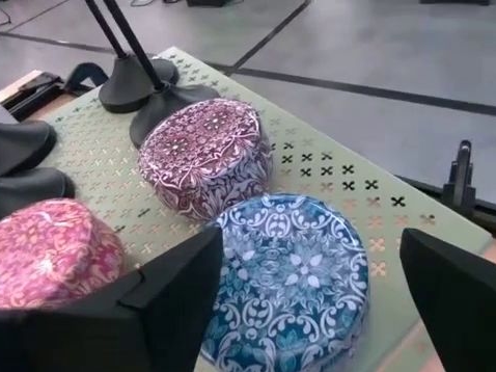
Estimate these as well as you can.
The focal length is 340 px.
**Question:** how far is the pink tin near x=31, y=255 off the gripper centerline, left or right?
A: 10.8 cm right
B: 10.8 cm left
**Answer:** B

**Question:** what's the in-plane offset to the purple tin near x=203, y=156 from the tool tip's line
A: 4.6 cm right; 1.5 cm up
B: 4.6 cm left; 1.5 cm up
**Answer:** B

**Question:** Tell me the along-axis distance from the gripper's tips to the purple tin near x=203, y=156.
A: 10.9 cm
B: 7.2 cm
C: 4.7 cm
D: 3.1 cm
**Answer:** C

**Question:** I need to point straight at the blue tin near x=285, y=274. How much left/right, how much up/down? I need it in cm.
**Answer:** 1.0 cm left; 0.6 cm down

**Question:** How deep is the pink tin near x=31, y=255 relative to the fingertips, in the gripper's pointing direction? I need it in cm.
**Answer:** 1.5 cm

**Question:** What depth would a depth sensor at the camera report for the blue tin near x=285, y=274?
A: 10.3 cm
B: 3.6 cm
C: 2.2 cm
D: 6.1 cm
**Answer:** A

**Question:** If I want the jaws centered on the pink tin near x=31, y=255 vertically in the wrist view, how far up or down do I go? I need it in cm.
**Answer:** 1.5 cm down

